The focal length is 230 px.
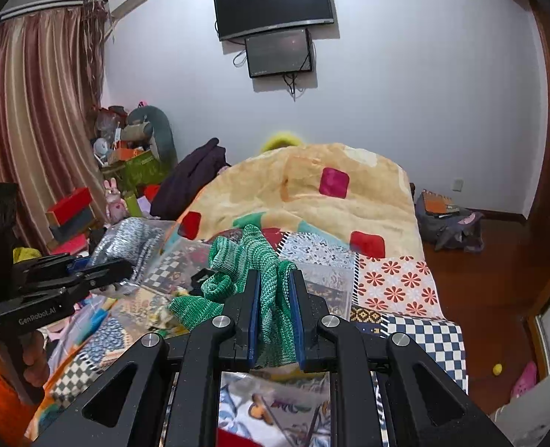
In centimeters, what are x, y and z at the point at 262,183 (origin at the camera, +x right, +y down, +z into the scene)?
(-4.0, -12.7, 72.5)

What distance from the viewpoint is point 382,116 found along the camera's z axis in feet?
3.954

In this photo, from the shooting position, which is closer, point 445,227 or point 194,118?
point 445,227

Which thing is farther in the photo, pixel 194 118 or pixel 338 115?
pixel 194 118

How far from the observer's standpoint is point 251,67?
1.172 metres

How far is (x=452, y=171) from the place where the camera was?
122.2 centimetres

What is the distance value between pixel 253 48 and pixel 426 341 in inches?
60.19

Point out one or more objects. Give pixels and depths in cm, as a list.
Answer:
- green knit cloth (267, 285): 10.8 cm
- patchwork bedspread (397, 284): 38.4 cm

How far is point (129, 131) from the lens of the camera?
4.908 feet

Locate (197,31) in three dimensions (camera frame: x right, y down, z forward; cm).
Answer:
(-53.8, -135.8, 112.7)

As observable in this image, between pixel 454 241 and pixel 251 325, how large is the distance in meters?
1.412

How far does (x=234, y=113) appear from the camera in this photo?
1.452 metres

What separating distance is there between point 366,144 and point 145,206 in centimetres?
136.7

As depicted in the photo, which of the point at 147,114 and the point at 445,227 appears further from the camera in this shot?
the point at 147,114

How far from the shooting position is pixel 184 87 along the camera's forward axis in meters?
1.410

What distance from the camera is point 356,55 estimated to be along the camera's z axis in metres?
1.032

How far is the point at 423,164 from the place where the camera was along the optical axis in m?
1.279

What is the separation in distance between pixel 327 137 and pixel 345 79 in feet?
1.322
